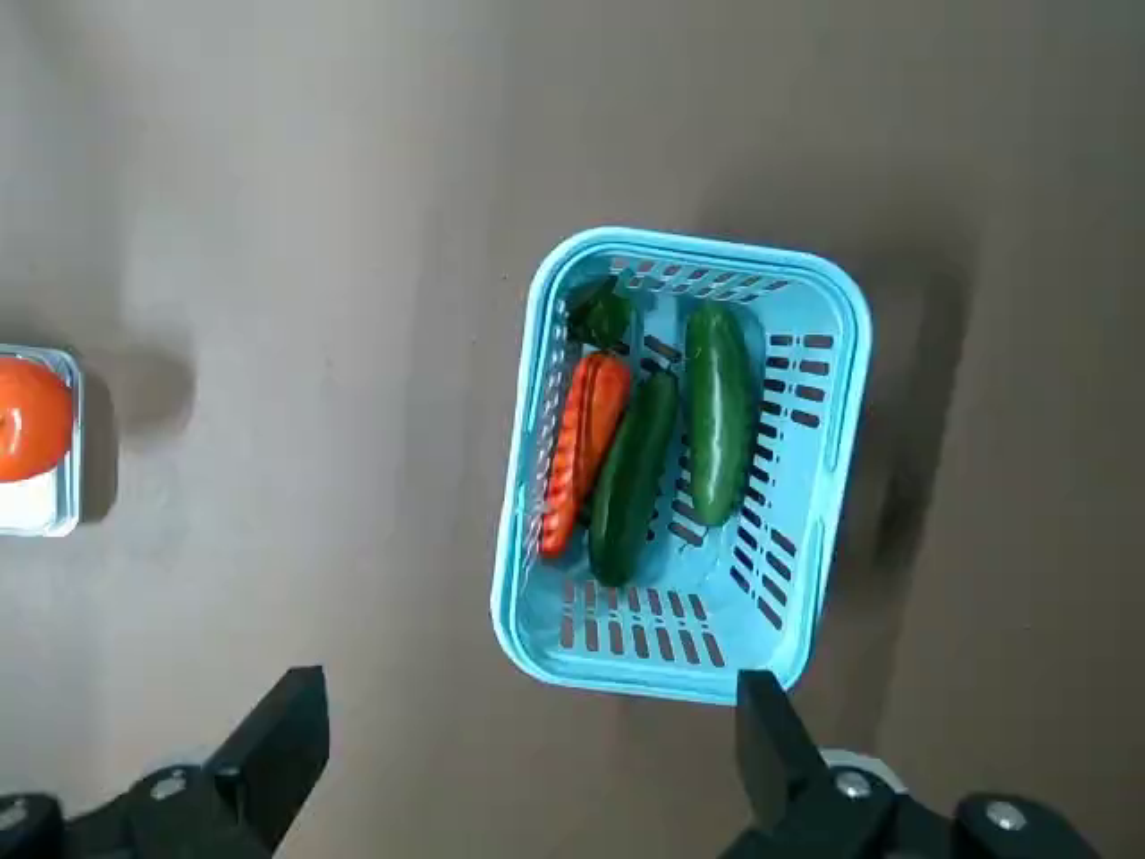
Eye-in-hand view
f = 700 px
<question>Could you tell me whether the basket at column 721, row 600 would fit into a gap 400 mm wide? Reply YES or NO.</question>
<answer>YES</answer>
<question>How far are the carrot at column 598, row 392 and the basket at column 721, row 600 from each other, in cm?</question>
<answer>They're about 18.7 cm apart.</answer>
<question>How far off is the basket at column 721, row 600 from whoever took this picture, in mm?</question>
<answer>I'd say 532 mm.</answer>
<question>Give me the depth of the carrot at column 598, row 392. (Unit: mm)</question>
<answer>508 mm from the camera.</answer>
